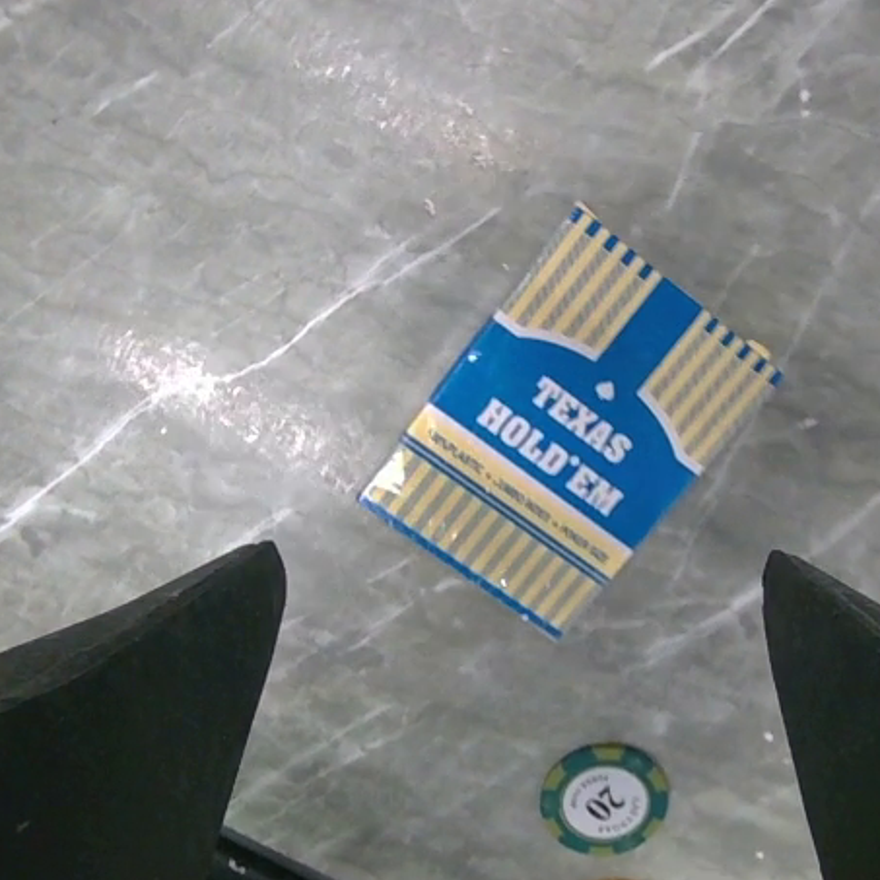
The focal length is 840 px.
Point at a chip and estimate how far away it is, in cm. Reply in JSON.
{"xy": [605, 799], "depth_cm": 26.0}
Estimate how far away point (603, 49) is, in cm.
20.2
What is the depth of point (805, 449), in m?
0.23
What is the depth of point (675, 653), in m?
0.25
